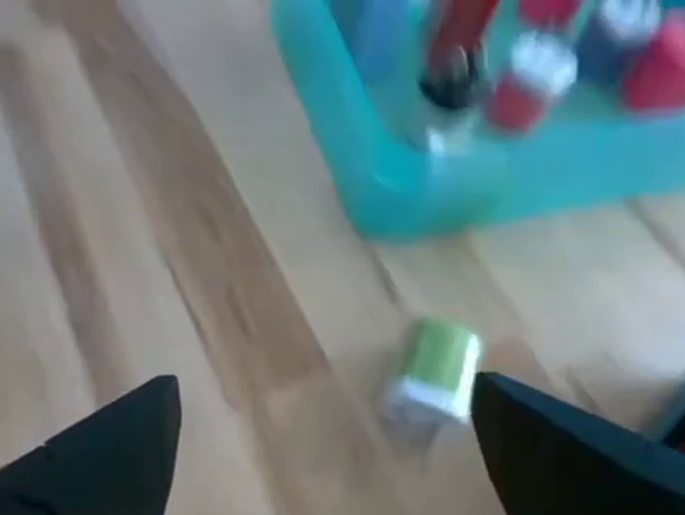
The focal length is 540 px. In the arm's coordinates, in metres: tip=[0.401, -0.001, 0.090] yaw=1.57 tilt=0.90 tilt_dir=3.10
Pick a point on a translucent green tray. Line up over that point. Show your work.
Translucent green tray: at (603, 156)
Where the gripper would land: (303, 494)
Error right in the picture ~ 0.131 m
Error up in the picture ~ 0.136 m
Picture right, in the arm's axes = (cos(yaw), sin(yaw)) = (cos(1.57), sin(1.57)) = (0.001, 1.000)
Picture up, in the arm's axes = (-sin(yaw), cos(yaw)) = (-1.000, 0.001)
Move = error right * picture right + error up * picture up = 0.131 * (0.001, 1.000) + 0.136 * (-1.000, 0.001) = (-0.136, 0.131) m
New position = tip + move = (0.401, -0.001) + (-0.136, 0.131) = (0.265, 0.130) m
Distance to move = sqrt((-0.136)**2 + 0.131**2) = 0.189 m
Lined up before the move (within 0.02 m)? 0.189 >= 0.02, so no
